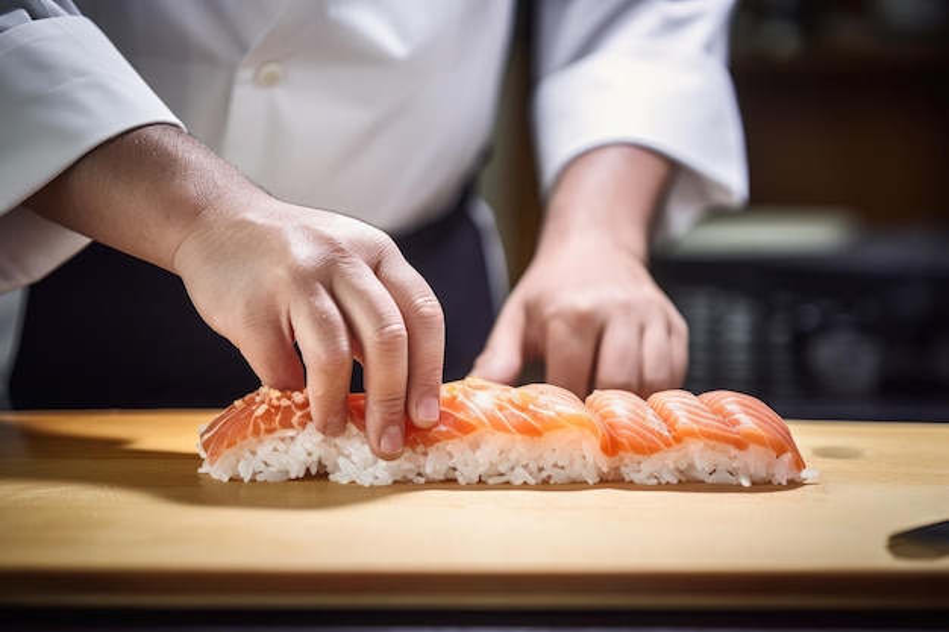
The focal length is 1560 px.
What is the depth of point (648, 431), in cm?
68.5
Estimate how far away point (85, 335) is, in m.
0.875
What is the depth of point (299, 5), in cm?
80.5
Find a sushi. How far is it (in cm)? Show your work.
Position in the image: (516, 441)
Endpoints: (197, 446), (793, 441)
Size in pixels = sqrt((793 - 197)^2 + (446 - 441)^2) = 596 px
Physical size: about 26.0 cm
Distance = focal length * physical size / size in pixels = 1560 * 26.0 / 596 = 68.1 cm
